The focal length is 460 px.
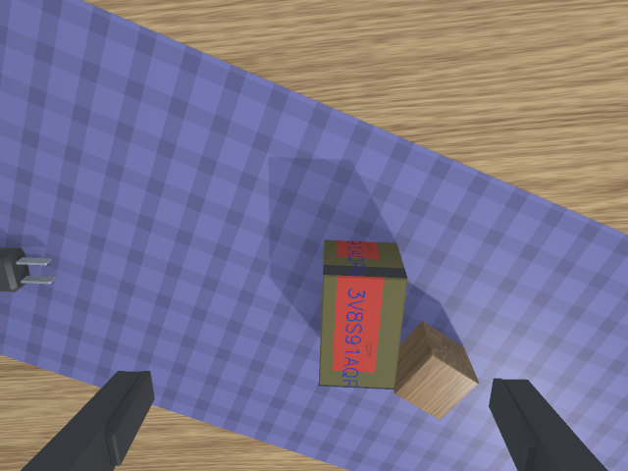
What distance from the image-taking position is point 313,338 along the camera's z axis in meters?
0.306

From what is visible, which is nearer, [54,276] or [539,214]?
[539,214]

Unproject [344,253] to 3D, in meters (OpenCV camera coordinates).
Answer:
(0.017, 0.010, 0.261)

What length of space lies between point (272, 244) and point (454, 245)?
0.109 m

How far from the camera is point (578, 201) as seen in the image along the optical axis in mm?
264

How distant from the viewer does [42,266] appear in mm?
293

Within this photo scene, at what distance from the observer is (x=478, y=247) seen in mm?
277

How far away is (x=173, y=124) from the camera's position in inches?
10.03

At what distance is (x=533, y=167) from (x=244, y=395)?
238 millimetres

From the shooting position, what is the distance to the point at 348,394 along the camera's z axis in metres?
0.324

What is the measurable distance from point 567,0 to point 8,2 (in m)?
0.277

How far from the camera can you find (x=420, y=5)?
0.228 meters

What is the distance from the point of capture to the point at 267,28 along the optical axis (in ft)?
0.769

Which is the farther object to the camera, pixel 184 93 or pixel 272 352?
pixel 272 352

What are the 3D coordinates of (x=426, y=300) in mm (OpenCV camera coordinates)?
(71, 41, 292)

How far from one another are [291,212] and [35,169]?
0.150m

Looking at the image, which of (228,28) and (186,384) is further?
(186,384)
